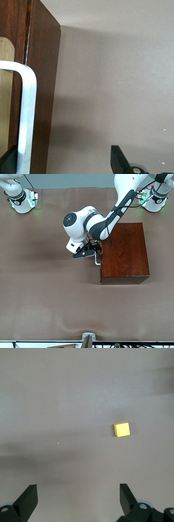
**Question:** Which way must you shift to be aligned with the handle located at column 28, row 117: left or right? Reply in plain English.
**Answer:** The handle located at column 28, row 117 lies to the gripper's left.

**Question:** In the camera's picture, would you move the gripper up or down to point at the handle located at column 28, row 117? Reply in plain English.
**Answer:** To be aimed dead at the handle located at column 28, row 117, I should move in my camera view up.

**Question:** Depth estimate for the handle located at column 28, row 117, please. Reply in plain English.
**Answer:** Along the camera's viewing axis, the handle located at column 28, row 117 is 13.9 centimeters out.

